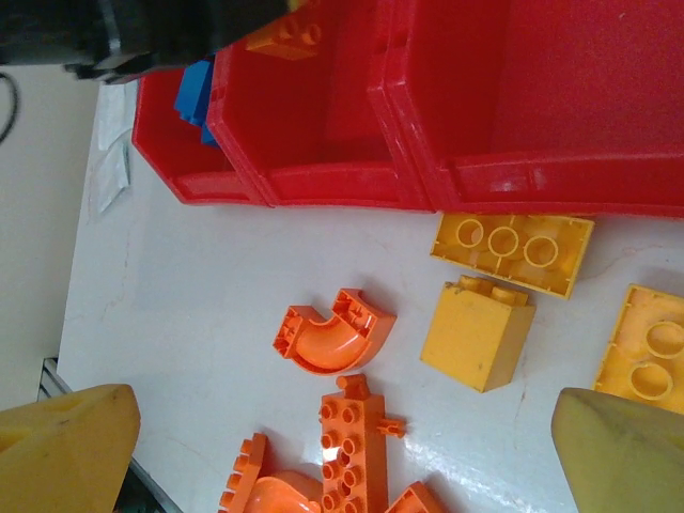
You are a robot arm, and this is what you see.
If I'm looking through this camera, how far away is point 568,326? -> Approx. 17.9 centimeters
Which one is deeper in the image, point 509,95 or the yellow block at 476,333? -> Point 509,95
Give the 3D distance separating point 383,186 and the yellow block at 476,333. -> Approx. 8.1 centimeters
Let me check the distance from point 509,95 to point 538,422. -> Approx. 15.3 centimeters
